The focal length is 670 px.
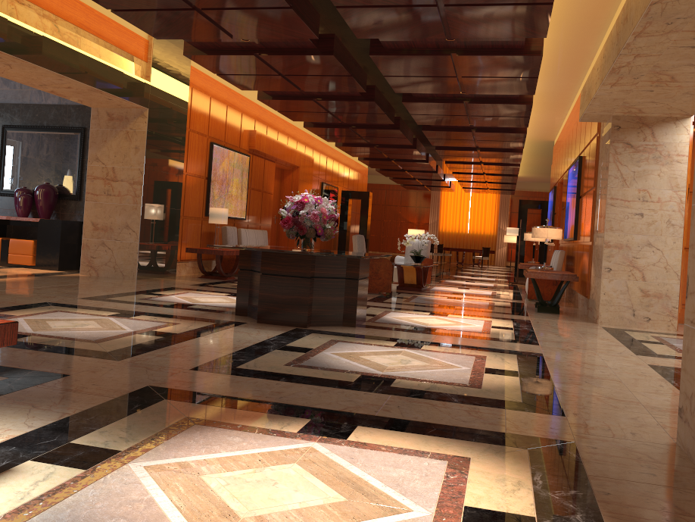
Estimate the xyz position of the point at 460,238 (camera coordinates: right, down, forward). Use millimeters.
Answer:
(5636, -1142, 33479)

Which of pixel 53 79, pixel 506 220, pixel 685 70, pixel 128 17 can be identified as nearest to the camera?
pixel 685 70

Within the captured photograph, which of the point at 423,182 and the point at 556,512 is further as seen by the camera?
the point at 423,182

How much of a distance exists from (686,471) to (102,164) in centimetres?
984

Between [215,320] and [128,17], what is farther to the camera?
[128,17]

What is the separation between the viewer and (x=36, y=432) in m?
2.86

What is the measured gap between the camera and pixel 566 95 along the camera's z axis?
45.9 ft

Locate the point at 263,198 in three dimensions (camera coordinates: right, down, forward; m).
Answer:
(-2.03, -1.50, 16.08)

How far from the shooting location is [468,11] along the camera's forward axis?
22.1 ft

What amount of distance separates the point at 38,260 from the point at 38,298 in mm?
4359

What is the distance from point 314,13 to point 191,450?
6210 mm

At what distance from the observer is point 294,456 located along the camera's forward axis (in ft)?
9.18

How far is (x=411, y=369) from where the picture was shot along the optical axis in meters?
4.86

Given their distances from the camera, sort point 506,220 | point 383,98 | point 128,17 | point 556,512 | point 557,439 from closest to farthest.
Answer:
point 556,512
point 557,439
point 128,17
point 383,98
point 506,220

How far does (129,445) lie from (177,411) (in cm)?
55

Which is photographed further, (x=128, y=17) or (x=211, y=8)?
(x=128, y=17)

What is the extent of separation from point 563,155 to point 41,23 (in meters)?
11.6

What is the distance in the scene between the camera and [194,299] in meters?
8.41

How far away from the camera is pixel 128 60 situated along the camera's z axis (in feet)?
33.1

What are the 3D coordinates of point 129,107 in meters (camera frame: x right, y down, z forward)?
(-3.49, -2.45, 10.61)

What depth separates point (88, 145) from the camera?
12.0 metres

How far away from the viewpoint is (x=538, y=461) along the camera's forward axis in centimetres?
296

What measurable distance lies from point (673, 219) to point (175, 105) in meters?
7.95
